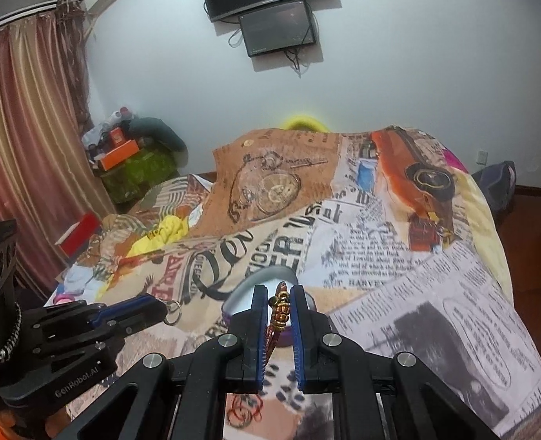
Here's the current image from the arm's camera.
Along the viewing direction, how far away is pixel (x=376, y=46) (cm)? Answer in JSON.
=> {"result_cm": 98.1}
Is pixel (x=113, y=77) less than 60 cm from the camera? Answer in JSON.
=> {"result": false}
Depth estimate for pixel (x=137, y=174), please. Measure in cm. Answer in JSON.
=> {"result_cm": 145.8}
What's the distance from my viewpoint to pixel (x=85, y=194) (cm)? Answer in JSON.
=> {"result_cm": 146.3}
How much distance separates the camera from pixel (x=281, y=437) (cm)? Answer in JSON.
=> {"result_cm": 13.5}
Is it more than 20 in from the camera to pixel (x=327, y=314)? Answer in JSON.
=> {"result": false}
